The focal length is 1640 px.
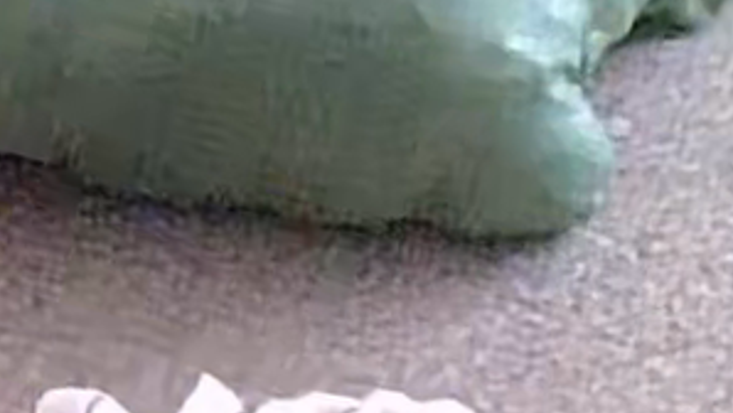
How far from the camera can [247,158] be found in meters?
1.515

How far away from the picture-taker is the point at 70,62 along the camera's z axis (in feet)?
4.898

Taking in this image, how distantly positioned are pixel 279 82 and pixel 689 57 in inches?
20.47

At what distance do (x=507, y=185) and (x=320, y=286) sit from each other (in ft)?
0.628

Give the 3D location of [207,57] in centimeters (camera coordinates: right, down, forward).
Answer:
(-14.4, -13.6, 149.3)

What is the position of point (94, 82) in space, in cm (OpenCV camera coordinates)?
(-24.9, -11.4, 150.1)

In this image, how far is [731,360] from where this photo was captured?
1.378 meters

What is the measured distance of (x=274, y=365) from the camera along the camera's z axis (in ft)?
4.749

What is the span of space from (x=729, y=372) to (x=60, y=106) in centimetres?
64.1

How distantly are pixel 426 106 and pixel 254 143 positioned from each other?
0.165 m

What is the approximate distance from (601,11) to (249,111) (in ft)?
1.117

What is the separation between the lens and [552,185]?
147.6 centimetres

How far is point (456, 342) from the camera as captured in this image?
1427 mm

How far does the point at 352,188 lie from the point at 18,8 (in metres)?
0.344

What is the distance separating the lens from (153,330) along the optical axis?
4.890 ft

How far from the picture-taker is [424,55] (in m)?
1.461

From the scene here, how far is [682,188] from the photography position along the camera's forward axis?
62.34 inches

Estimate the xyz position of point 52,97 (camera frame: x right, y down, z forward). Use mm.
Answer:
(-287, -100, 1502)
